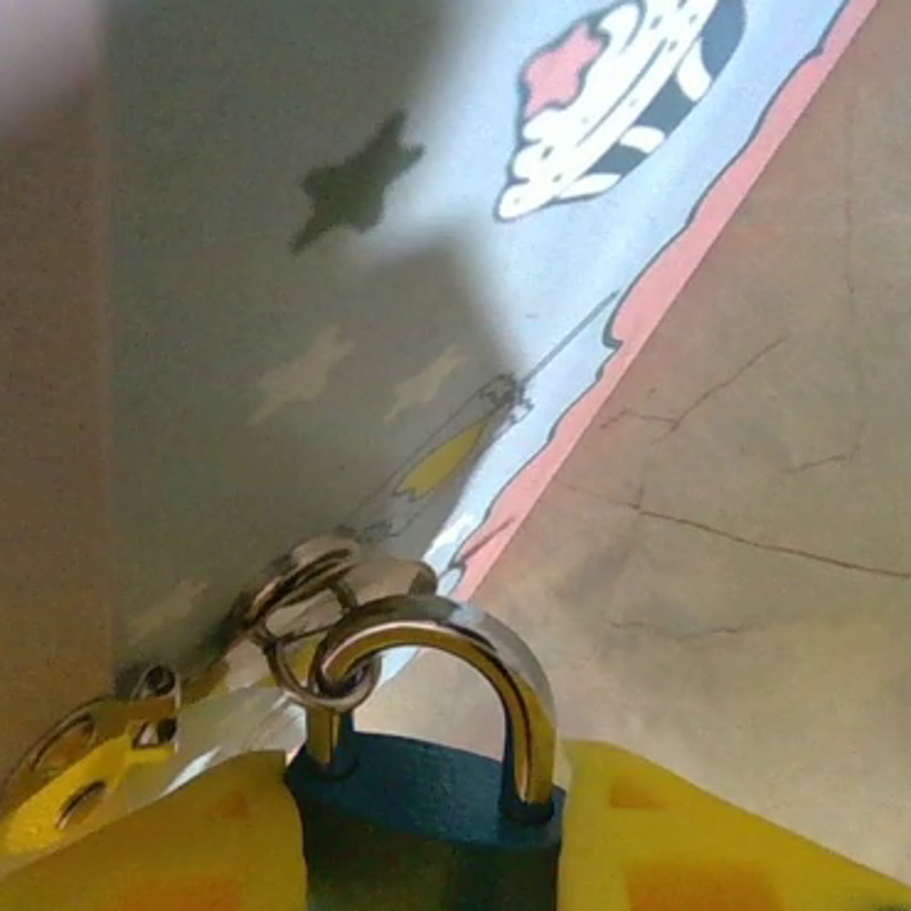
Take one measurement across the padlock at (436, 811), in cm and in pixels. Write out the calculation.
Real size ~ 2.2 cm
Edges: (302, 816), (563, 807)
Size in pixels = sqrt((563 - 302)**2 + (816 - 807)**2) = 261 px
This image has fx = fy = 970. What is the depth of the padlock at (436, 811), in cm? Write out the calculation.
Distance from the camera = focal length * real size / size in pixels = 970 * 2.2 / 261 = 8.2 cm
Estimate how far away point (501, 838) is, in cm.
7.6
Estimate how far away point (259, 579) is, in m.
0.079
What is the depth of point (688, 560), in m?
0.107
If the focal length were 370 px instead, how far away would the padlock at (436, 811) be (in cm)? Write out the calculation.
Distance from the camera = focal length * real size / size in pixels = 370 * 2.2 / 261 = 3.1 cm
